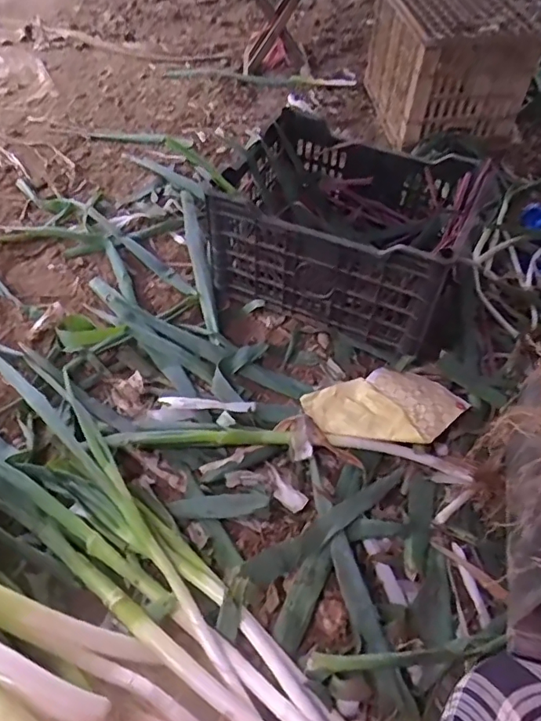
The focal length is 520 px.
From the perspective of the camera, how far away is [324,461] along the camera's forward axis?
903 millimetres

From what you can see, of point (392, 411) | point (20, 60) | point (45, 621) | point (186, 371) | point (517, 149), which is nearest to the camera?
point (45, 621)

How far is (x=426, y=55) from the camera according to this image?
1.272 meters

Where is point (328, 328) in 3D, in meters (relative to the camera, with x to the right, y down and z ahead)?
(0.118, -0.065, 1.057)

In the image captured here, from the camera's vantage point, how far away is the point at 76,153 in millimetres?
1478

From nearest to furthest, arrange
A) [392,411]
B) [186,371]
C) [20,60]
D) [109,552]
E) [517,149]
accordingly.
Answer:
[109,552] < [392,411] < [186,371] < [517,149] < [20,60]

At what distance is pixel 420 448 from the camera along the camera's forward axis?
0.874 meters

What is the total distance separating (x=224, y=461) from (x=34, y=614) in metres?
0.341

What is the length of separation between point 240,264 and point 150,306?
0.220m

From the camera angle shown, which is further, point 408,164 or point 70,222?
point 70,222

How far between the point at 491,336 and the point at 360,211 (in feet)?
1.308

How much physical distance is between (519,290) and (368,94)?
39.50 inches

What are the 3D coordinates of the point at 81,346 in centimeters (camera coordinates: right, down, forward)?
(-35.8, -2.6, 98.6)

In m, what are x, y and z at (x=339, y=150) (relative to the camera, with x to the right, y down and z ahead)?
(0.148, -0.449, 1.105)

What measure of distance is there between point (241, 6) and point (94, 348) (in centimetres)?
187.4

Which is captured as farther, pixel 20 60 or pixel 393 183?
pixel 20 60

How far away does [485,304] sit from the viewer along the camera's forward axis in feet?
3.646

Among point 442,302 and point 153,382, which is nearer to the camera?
point 153,382

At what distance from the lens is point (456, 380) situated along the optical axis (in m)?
0.967

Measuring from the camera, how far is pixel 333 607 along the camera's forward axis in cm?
73.0

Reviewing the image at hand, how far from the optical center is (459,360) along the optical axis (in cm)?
100.8

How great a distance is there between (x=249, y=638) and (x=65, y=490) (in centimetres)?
36.4

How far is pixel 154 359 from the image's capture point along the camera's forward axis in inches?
39.52
